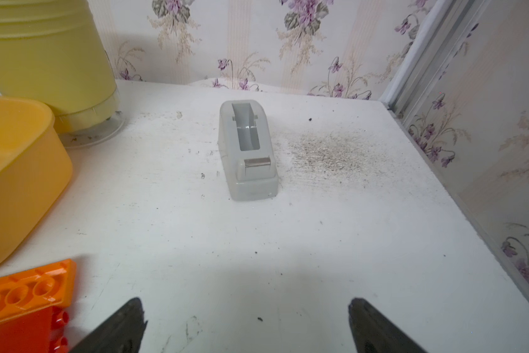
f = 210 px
To retreat from the yellow tub at (4, 161), should a gripper at the image's centre head left or right in the picture? right
To tow the yellow tub at (4, 161) further from the centre of the photo, which side of it should the rope be tied to, left or right? left
